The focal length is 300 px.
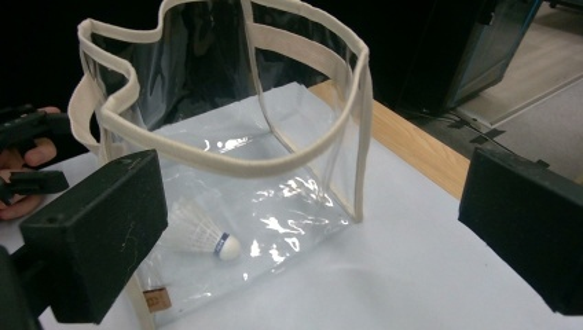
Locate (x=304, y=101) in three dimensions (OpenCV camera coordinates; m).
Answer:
(0.025, -0.116, 0.545)

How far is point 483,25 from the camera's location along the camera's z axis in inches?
51.28

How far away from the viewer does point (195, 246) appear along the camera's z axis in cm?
33.2

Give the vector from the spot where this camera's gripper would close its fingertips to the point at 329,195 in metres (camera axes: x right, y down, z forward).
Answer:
(0.040, 0.033, 0.268)

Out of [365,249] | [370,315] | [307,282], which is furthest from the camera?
[365,249]

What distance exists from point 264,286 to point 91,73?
0.824 feet

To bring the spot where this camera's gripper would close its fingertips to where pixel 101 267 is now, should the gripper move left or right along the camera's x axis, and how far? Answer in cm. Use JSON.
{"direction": "left", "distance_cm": 4.9}

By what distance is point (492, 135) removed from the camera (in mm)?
1581

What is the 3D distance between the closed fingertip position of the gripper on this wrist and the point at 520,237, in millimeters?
63

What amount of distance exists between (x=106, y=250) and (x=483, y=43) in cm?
178.0

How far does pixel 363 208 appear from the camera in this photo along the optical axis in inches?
14.40

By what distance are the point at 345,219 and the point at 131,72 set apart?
26.3 cm

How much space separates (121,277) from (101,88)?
24.3cm

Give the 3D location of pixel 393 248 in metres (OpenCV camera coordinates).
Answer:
(0.112, 0.091, 0.326)

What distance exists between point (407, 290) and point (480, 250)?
0.099m

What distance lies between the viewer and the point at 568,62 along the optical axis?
84.59 inches

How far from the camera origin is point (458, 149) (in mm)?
1504

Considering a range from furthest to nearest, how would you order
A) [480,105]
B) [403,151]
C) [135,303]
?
[480,105] → [403,151] → [135,303]

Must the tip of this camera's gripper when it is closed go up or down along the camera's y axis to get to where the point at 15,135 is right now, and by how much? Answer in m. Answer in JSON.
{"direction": "up", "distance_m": 0.039}

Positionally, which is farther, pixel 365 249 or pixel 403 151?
pixel 403 151

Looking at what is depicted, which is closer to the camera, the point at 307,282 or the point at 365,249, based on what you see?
the point at 307,282

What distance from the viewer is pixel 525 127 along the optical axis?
1626 millimetres

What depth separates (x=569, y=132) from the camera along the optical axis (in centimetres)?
158.2

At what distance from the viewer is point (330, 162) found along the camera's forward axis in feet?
1.343

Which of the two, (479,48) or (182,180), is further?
(479,48)

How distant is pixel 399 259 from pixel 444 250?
0.172 ft

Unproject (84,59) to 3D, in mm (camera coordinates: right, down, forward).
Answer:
(-174, -88, 250)
